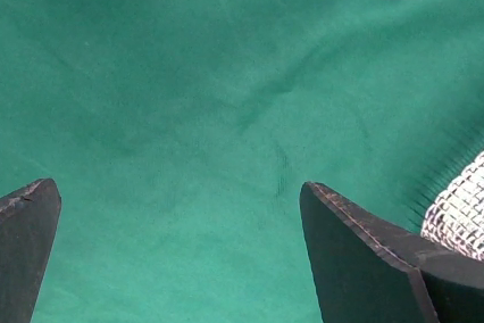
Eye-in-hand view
The distance from the fingertips to the green cloth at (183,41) is 100 millimetres.
